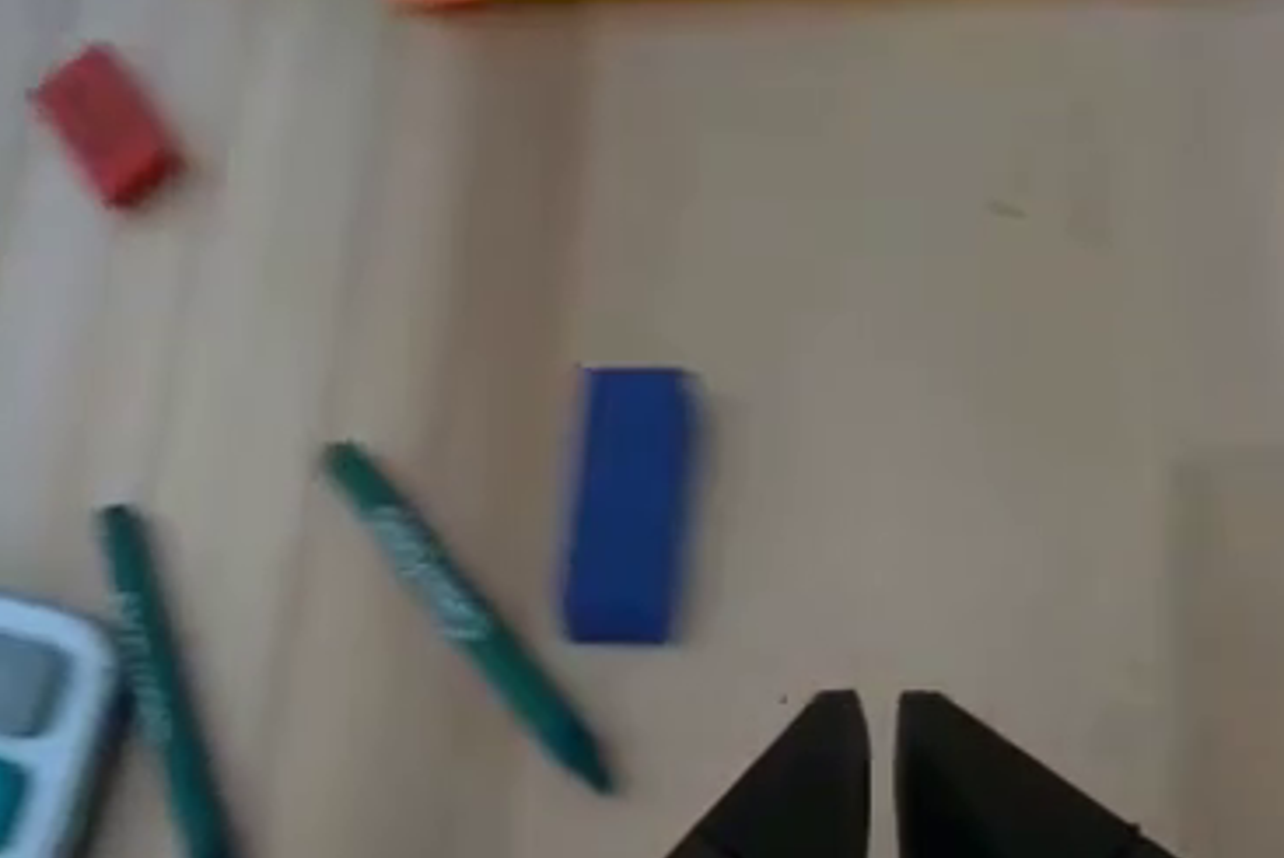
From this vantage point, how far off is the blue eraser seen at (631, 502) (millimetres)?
roughly 199 mm
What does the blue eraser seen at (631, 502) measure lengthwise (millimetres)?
roughly 50 mm
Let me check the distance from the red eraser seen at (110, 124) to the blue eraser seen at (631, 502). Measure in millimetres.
roughly 164 mm
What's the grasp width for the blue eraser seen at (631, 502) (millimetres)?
roughly 22 mm
